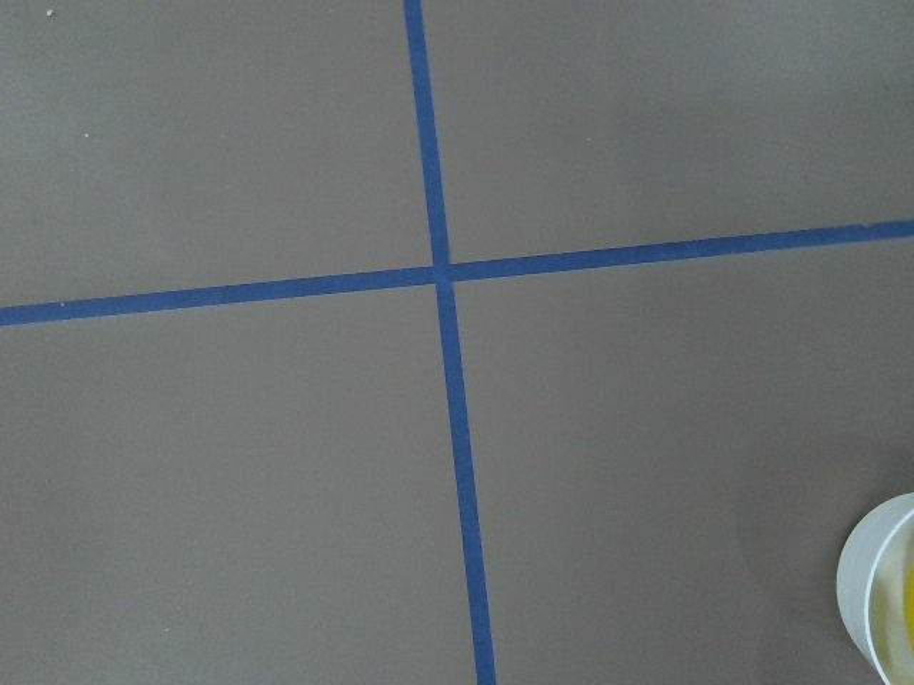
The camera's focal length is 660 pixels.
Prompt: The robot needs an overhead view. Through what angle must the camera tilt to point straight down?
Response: Approximately 3 deg.

